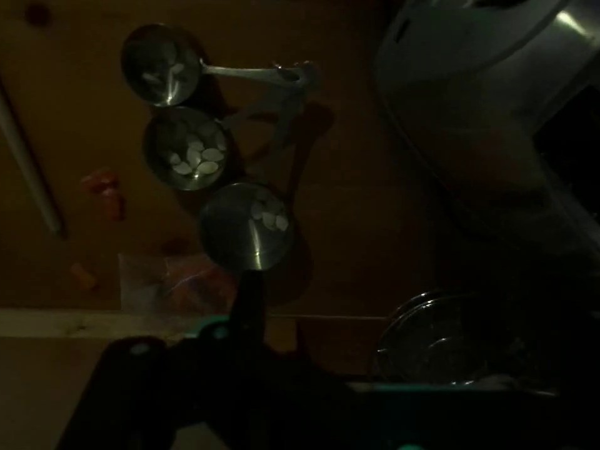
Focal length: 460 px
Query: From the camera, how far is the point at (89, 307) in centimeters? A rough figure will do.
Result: Approximately 49 cm.
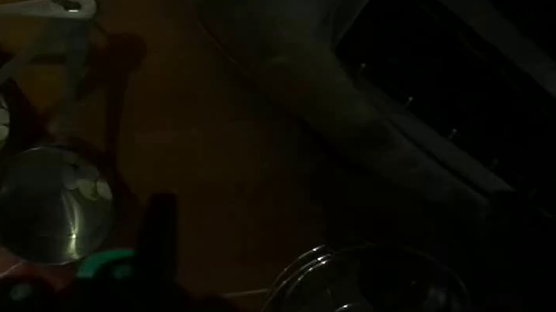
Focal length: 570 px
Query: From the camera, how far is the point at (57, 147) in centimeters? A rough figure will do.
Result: Approximately 38 cm.
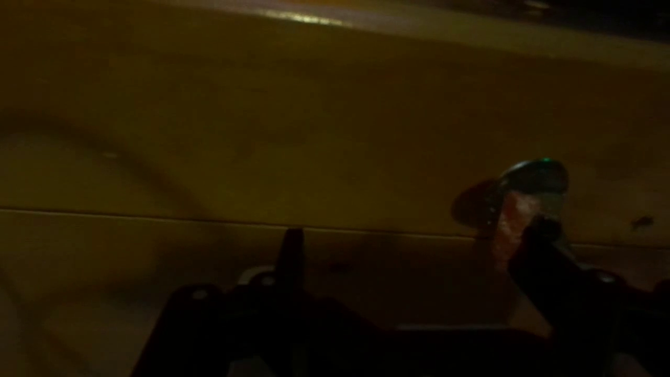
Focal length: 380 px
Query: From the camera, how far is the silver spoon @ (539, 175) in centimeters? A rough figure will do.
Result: Approximately 16 cm.
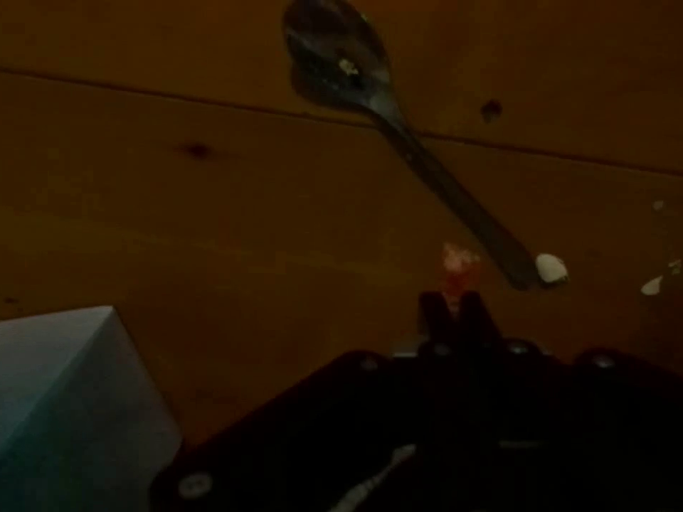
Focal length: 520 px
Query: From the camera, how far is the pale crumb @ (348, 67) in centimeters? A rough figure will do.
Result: Approximately 23 cm.
